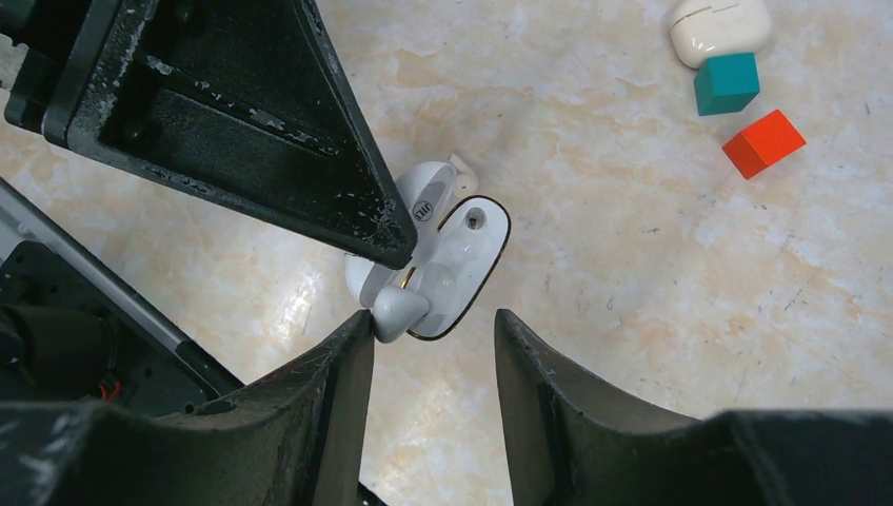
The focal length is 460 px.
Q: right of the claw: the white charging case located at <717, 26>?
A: yep
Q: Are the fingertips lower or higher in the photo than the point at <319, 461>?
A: higher
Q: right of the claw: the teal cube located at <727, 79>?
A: yep
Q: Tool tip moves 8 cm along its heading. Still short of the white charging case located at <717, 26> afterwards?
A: yep
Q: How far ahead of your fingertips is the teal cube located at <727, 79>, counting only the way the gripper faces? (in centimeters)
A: 16.3 cm
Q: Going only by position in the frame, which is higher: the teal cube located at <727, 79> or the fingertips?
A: the teal cube located at <727, 79>
